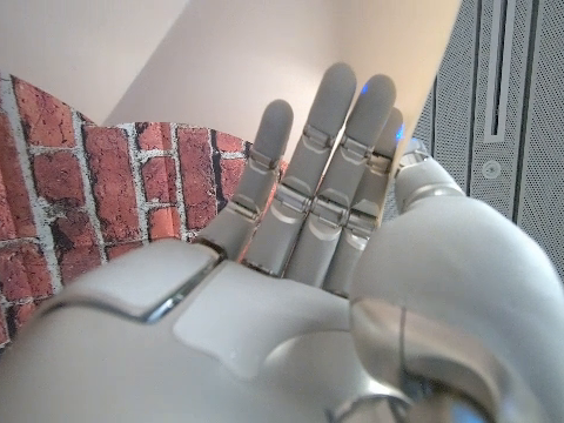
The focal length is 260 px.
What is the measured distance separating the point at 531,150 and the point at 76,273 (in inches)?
54.43

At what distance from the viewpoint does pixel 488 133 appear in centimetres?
99.8

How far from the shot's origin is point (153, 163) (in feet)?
1.740

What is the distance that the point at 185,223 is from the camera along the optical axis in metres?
0.560

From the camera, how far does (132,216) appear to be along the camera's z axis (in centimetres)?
53.1

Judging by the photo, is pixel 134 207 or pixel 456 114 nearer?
pixel 134 207

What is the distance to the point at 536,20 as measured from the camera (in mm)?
829

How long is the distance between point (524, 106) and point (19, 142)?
1.401 metres

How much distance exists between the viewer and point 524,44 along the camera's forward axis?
2.834ft

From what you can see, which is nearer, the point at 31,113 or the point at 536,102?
the point at 31,113

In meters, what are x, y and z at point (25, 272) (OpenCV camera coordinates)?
(-0.421, 0.095, 0.499)

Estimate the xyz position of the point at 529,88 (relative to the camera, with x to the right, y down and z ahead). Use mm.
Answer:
(916, -423, 861)

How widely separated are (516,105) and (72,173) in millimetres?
1353

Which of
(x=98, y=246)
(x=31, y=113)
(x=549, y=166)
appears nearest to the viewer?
(x=31, y=113)

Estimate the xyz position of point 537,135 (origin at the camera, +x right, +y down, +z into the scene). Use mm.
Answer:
(943, -261, 848)

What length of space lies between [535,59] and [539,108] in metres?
0.164

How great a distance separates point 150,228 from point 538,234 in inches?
49.79

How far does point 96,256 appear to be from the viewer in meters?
0.531

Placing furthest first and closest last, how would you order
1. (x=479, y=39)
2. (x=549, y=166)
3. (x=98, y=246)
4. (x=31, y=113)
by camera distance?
(x=479, y=39) → (x=549, y=166) → (x=98, y=246) → (x=31, y=113)

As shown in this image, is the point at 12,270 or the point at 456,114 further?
the point at 456,114

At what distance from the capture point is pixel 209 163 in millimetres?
562

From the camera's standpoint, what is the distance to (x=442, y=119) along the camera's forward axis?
3.859 ft

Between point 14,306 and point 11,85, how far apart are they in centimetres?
32.3
